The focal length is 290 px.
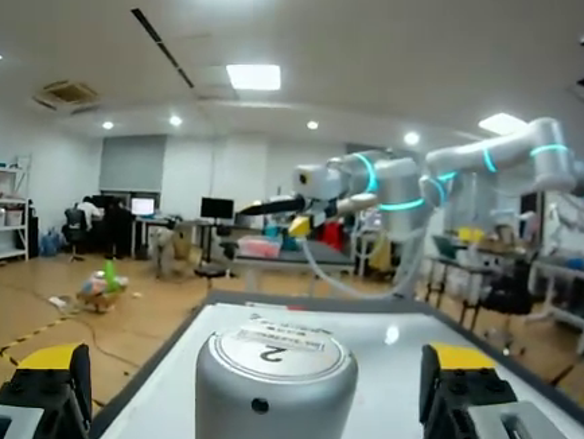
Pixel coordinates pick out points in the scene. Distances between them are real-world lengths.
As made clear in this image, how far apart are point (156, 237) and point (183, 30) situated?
105.38 inches

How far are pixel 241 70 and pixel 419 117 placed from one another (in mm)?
2673

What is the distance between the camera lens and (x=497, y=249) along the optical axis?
3.56m

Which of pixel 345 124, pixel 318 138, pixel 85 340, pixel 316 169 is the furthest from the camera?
pixel 318 138

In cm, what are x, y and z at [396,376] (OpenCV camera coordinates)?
(17.3, 24.6, 38.4)

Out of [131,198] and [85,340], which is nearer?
[85,340]

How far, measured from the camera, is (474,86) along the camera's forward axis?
2610mm

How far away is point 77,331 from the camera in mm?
1602

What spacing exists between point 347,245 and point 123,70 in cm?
457.4

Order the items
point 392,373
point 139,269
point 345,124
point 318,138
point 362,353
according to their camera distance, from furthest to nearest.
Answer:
point 318,138, point 345,124, point 139,269, point 362,353, point 392,373

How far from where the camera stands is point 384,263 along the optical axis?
454.9cm

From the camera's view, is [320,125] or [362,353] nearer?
[362,353]

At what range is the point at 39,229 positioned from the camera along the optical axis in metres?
3.46

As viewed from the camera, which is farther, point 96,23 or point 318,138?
point 318,138

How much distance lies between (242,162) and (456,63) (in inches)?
150.55

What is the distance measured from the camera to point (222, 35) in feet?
7.32

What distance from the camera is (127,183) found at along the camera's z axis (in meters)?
4.62

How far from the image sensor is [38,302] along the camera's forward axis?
1834 millimetres

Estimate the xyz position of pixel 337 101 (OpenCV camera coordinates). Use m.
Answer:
(0.660, -1.642, 3.732)

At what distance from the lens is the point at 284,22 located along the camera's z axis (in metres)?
2.05

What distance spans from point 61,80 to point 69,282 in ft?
8.63

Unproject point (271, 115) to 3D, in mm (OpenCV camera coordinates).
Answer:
(-296, -1614, 4201)

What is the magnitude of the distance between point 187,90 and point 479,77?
367.4cm
